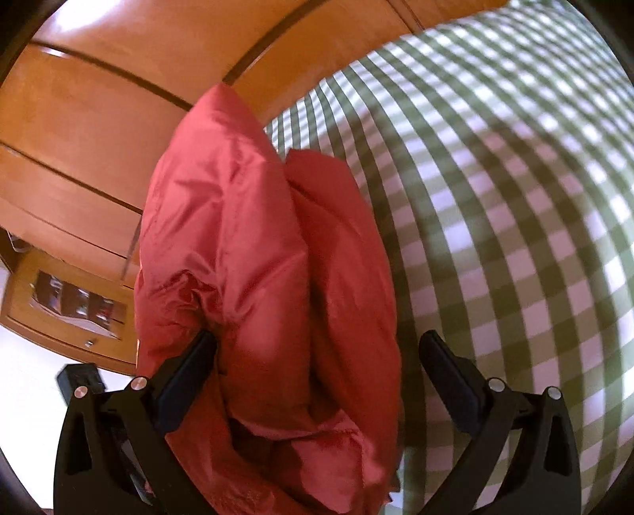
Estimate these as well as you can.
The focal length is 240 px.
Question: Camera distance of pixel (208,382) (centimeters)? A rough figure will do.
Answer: 9 cm

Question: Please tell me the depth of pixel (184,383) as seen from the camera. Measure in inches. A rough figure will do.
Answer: 3 in

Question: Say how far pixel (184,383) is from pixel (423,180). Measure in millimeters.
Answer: 197 mm

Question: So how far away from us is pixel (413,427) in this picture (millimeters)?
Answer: 116 mm

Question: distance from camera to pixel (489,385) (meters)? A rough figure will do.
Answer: 0.06 m

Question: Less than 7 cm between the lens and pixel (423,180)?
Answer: no

